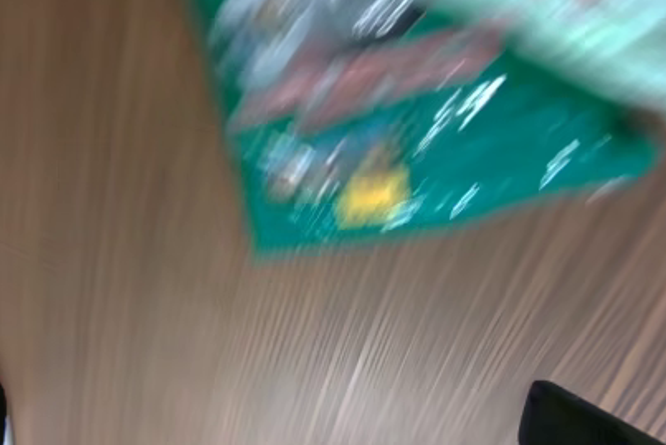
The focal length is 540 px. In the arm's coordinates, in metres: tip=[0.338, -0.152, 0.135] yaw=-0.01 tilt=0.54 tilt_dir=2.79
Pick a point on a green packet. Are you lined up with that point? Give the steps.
Green packet: at (483, 144)
Spot straight below the gripper: (427, 232)
Gap right in the picture ≈ 0.016 m
Gap up in the picture ≈ 0.033 m
Picture right, in the arm's axes = (cos(yaw), sin(yaw)) = (cos(-0.01), sin(-0.01)) = (1.000, -0.010)
Picture up, in the arm's axes = (-sin(yaw), cos(yaw)) = (0.010, 1.000)
Move = gap right · picture right + gap up · picture up = 0.016 · (1.000, -0.010) + 0.033 · (0.010, 1.000) = (0.016, 0.033) m
Goal = tip + move = (0.338, -0.152) + (0.016, 0.033) = (0.354, -0.119) m
Distance to move = √(0.016² + 0.033²) = 0.037 m
Lined up (within 0.02 m)? 0.037 ≥ 0.02, so no
